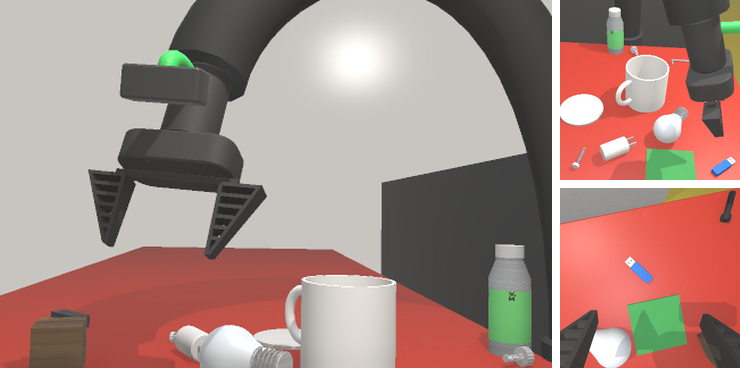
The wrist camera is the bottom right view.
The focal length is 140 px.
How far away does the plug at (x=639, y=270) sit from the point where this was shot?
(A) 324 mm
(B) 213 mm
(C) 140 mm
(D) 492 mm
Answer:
(B)
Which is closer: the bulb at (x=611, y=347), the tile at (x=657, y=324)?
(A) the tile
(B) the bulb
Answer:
(B)
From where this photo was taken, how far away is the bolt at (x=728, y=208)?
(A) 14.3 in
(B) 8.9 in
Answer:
(B)
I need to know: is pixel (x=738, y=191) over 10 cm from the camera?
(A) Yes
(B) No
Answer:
(A)
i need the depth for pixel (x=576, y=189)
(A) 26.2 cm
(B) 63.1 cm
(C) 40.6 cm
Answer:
(B)
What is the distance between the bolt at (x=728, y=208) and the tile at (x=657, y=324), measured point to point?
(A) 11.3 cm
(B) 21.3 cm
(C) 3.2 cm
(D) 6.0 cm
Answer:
(B)
